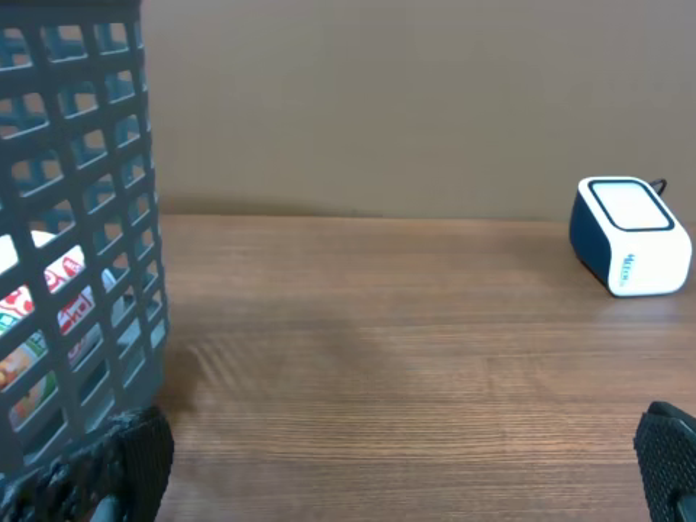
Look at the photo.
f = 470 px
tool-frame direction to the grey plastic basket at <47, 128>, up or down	Up
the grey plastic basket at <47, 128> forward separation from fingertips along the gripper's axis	11.9 cm
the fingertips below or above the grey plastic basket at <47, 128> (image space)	Below
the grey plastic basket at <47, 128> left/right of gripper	Left
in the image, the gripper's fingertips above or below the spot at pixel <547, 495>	Above
